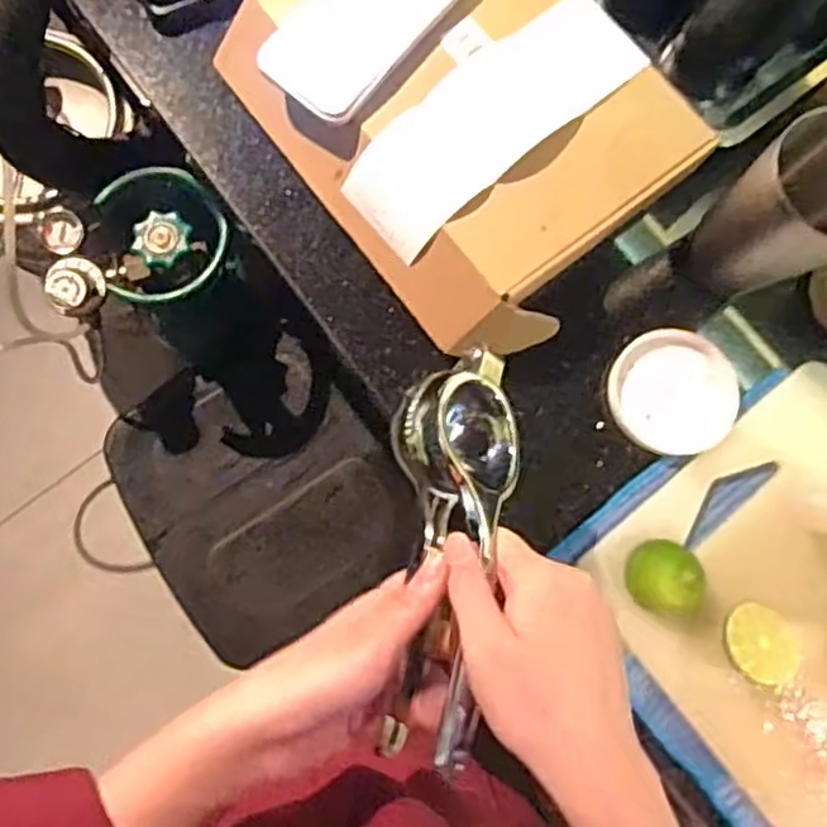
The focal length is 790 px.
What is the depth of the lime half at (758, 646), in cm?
53.1
